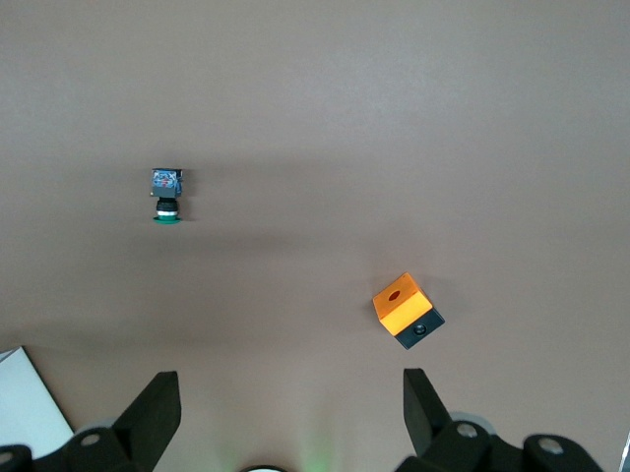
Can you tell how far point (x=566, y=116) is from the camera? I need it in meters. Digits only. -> 0.540
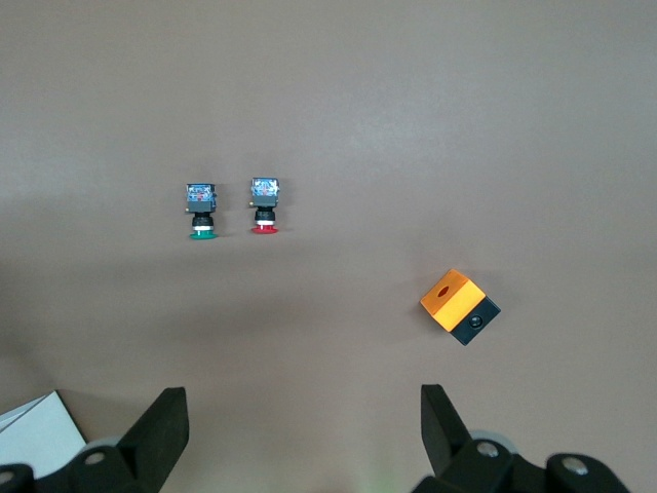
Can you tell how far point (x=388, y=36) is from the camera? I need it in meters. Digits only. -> 0.553
